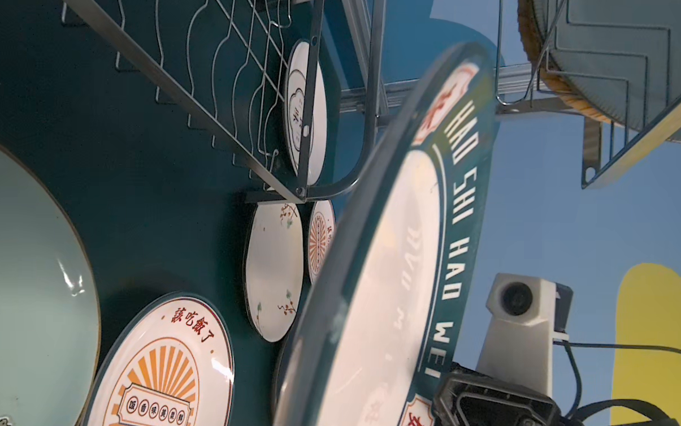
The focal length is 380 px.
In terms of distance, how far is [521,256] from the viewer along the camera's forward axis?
30.30 inches

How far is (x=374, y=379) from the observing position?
0.523ft

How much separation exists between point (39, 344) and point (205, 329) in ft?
0.535

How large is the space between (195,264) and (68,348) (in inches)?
6.03

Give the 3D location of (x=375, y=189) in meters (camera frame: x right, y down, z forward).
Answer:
(0.006, -0.004, 0.079)

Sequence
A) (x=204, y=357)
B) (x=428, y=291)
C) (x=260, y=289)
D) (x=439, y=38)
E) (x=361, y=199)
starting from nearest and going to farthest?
(x=361, y=199)
(x=428, y=291)
(x=204, y=357)
(x=260, y=289)
(x=439, y=38)

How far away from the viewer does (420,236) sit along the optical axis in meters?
0.161

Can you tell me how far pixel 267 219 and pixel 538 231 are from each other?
535mm

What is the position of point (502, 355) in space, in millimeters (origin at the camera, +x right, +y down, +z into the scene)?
(108, 93, 279)

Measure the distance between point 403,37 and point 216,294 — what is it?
0.560 meters

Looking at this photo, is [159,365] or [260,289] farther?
[260,289]

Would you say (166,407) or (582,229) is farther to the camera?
(582,229)

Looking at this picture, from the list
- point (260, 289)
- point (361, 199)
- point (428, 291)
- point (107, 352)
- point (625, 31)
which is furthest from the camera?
point (260, 289)

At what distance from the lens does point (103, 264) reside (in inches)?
9.20

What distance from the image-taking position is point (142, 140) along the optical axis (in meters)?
0.271

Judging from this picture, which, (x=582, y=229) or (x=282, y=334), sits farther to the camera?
(x=582, y=229)

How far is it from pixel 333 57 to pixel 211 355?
21.93 inches

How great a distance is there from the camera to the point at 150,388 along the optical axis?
10.55 inches

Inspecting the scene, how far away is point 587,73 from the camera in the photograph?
0.282 m

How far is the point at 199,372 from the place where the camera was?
0.333 meters

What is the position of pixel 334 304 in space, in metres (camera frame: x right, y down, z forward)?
(-0.001, 0.016, 0.069)

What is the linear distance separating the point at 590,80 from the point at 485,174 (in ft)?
0.471

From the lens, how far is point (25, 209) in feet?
0.542
